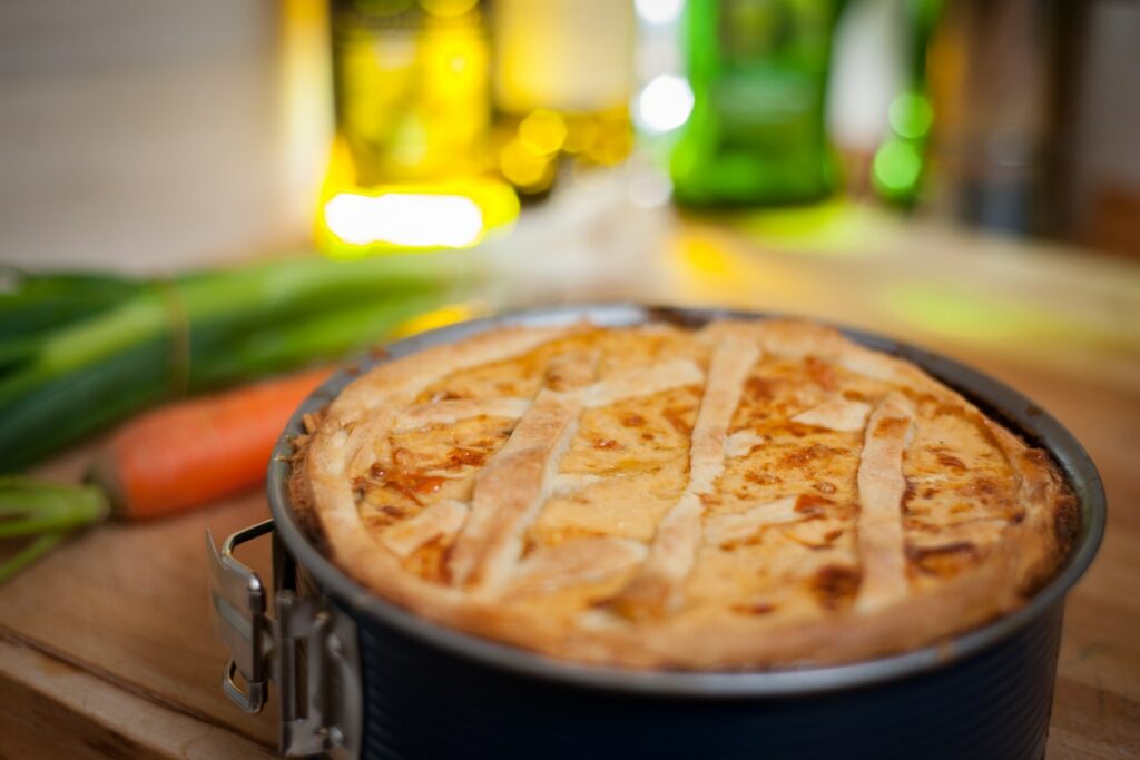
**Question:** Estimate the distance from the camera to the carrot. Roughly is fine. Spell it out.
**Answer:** Fifty-nine centimetres

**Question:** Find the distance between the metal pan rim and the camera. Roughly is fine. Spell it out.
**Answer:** Thirty-seven centimetres

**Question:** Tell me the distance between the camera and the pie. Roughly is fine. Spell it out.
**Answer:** Forty-five centimetres

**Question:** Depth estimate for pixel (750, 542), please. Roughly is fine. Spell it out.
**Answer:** Forty-three centimetres

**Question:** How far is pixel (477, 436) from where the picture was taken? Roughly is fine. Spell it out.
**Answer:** Forty-eight centimetres

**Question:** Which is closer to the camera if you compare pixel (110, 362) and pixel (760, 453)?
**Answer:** Pixel (760, 453)

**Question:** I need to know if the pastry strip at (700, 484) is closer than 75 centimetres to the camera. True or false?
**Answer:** True

